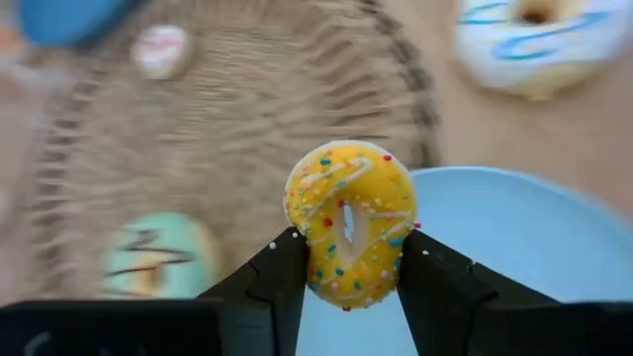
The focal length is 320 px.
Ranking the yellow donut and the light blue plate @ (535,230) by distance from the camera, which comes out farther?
light blue plate
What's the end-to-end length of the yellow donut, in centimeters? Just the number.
4.7
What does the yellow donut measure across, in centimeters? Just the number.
3.2
